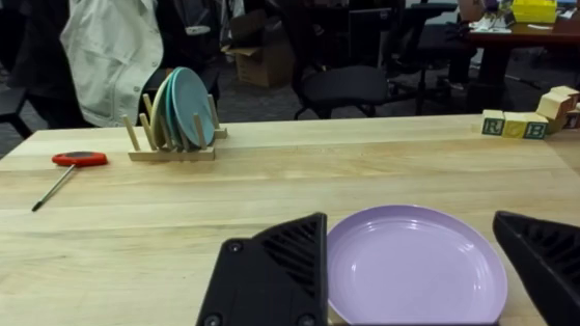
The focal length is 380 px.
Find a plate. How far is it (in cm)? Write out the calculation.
Pixel: (189, 90)
Endpoints: (184, 67), (199, 146)
Size in pixels = √((199 − 184)² + (146 − 67)²) = 80 px
True size ≈ 11.6 cm
Distance = focal length × true size ÷ size in pixels = 380 × 11.6 ÷ 80 = 55.1 cm
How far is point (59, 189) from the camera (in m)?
0.52
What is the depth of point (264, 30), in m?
3.01
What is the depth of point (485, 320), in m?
0.32
